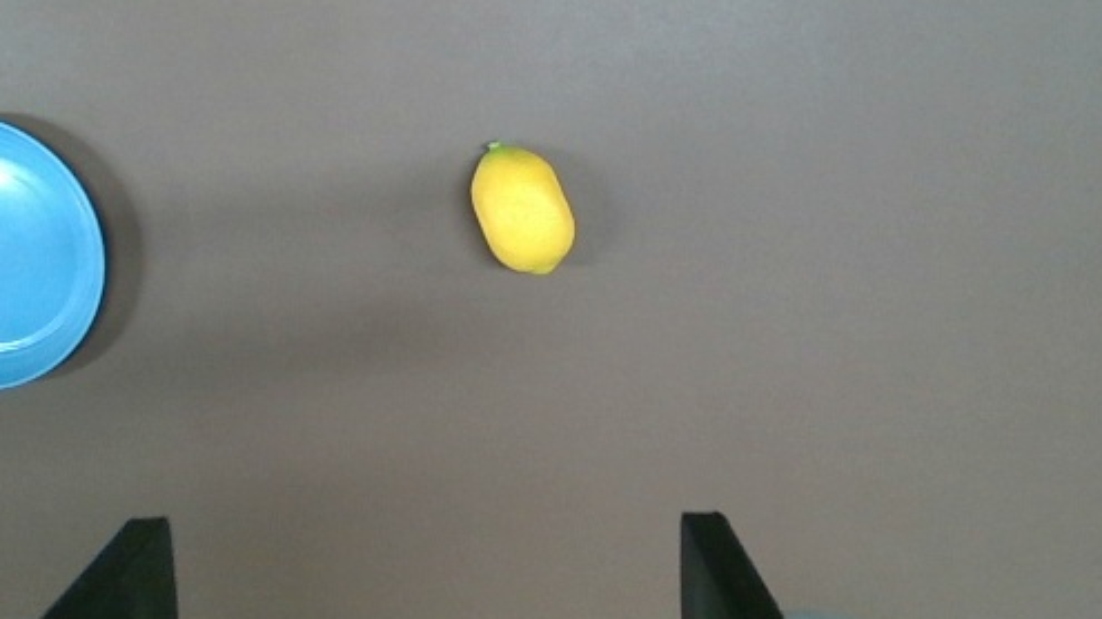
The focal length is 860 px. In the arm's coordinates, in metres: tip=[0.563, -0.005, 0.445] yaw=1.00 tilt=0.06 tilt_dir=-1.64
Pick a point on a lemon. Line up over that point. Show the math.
Lemon: at (522, 210)
Where the gripper would land: (497, 215)
Gap right in the image ≈ 0.015 m
Gap up in the image ≈ 0.004 m
Image right, in the arm's axes = (cos(yaw), sin(yaw)) = (cos(1.00), sin(1.00)) = (0.540, 0.841)
Image up, in the arm's axes = (-sin(yaw), cos(yaw)) = (-0.841, 0.540)
Move = gap right × image right + gap up × image up = 0.015 × (0.540, 0.841) + 0.004 × (-0.841, 0.540) = (0.005, 0.015) m
New position = tip + move = (0.563, -0.005) + (0.005, 0.015) = (0.568, 0.010) m
Length of the move = √(0.005² + 0.015²) = 0.016 m
Lined up before the move (within 0.02 m)? 0.016 < 0.02, so yes
